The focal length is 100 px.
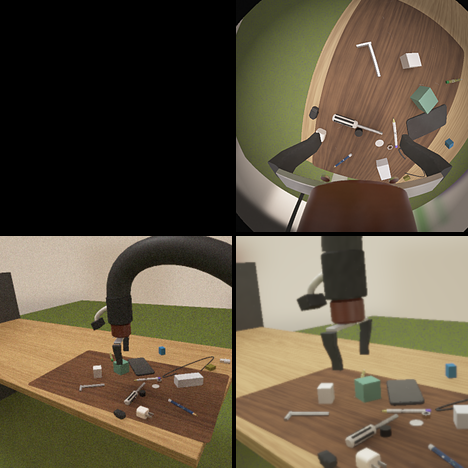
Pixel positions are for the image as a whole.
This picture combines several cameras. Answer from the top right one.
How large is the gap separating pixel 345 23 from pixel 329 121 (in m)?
0.27

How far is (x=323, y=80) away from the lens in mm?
218

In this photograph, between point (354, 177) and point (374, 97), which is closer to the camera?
point (374, 97)

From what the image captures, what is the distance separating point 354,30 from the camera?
0.540 ft

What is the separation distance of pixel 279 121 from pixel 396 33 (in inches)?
57.48

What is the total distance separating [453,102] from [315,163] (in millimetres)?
552

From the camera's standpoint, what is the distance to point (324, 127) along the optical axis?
26.3 cm

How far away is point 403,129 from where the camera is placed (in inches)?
9.40

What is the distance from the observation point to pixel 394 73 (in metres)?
0.19

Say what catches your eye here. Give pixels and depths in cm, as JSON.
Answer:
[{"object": "charger", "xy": [322, 134], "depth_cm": 24.4}, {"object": "plug", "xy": [314, 112], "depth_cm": 23.2}, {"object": "cap", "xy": [358, 132], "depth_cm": 24.0}, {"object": "coin", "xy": [379, 143], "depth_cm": 25.9}, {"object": "pen", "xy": [395, 133], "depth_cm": 23.7}, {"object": "hex key", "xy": [372, 56], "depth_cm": 17.8}]

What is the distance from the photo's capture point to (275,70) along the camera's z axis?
826 millimetres

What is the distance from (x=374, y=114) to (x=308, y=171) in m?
1.72

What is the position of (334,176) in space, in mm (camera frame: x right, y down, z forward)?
(-104, 342, 458)

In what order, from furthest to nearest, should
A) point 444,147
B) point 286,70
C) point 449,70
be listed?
point 286,70
point 444,147
point 449,70

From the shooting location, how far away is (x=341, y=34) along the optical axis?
0.17m

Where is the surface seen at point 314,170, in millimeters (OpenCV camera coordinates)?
(-644, 885, 1333)

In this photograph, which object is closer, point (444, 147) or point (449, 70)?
point (449, 70)

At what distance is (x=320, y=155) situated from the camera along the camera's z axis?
1.005 ft
